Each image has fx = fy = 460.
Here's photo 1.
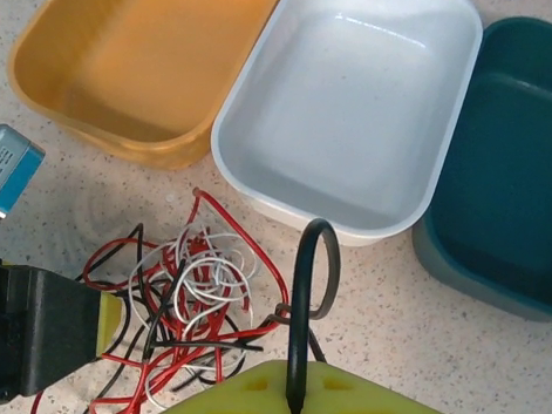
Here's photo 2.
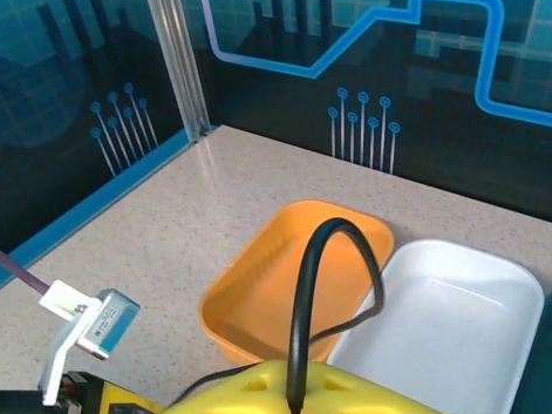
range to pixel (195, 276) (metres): 0.636
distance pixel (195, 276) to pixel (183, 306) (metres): 0.051
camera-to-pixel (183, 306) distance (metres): 0.599
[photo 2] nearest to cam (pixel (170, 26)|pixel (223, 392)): pixel (223, 392)
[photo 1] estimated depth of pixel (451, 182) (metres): 0.391
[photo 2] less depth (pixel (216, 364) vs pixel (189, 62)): pixel (216, 364)
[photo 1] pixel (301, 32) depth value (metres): 0.426
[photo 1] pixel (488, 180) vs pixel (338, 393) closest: pixel (338, 393)
